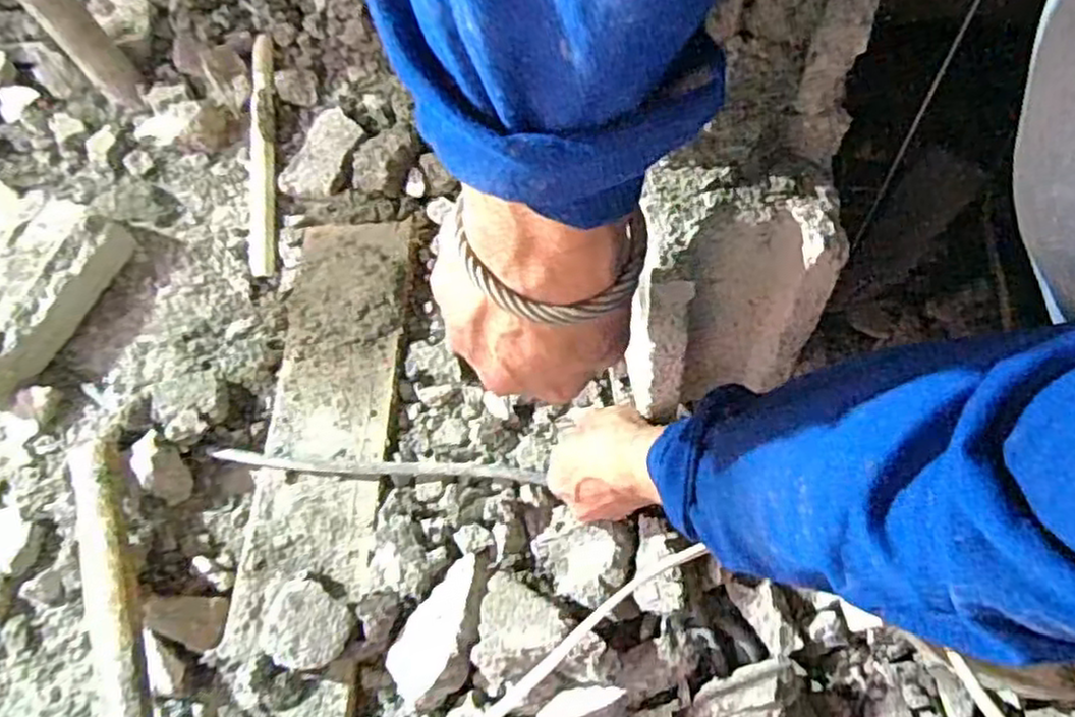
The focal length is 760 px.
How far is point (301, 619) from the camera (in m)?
0.517
